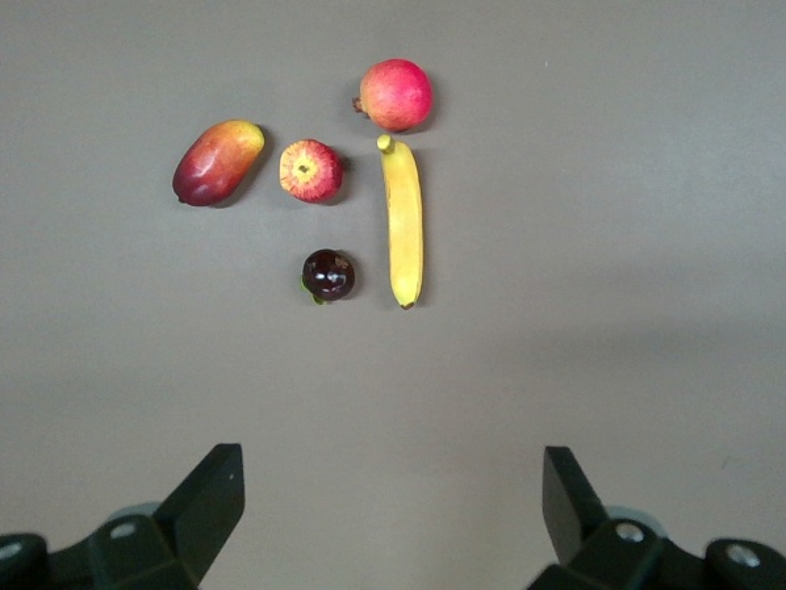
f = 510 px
Q: Relative to my gripper, is the apple at (312, 172) on the left or the right?
A: right B: left
A: B
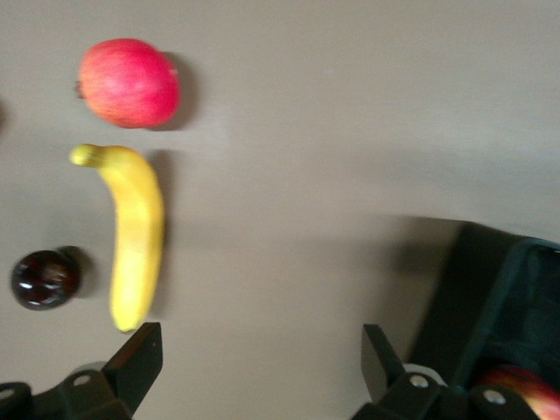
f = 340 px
Q: Relative to my gripper, is the small dark round fruit on the left or the right?
A: right B: left
A: B
